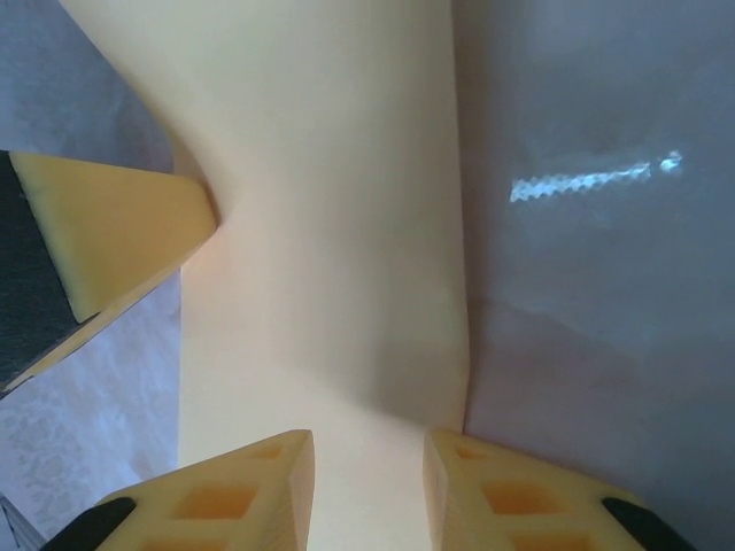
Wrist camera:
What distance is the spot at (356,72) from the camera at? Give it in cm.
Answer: 7.8
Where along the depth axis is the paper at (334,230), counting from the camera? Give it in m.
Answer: 0.091
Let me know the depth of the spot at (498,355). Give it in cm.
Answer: 7.7
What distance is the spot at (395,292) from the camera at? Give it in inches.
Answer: 3.4
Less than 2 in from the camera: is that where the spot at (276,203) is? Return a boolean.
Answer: False
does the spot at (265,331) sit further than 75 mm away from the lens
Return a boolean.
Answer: True
